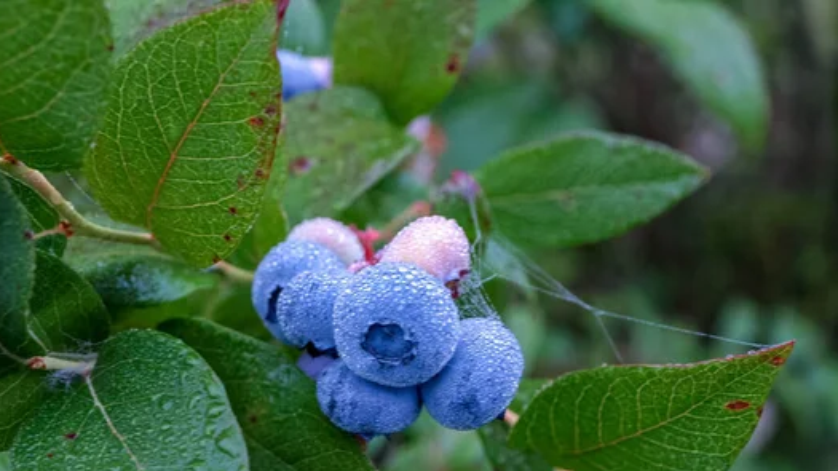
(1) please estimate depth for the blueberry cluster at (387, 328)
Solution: 16 cm.
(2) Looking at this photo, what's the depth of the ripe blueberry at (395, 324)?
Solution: About 15 cm from the camera.
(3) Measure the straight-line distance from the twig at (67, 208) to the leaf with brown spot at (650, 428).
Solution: They're about 7 cm apart.
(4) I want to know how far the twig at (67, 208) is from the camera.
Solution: Around 17 cm.
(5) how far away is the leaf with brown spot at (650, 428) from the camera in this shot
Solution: Approximately 17 cm.
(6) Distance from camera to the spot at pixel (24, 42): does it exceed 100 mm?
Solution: yes
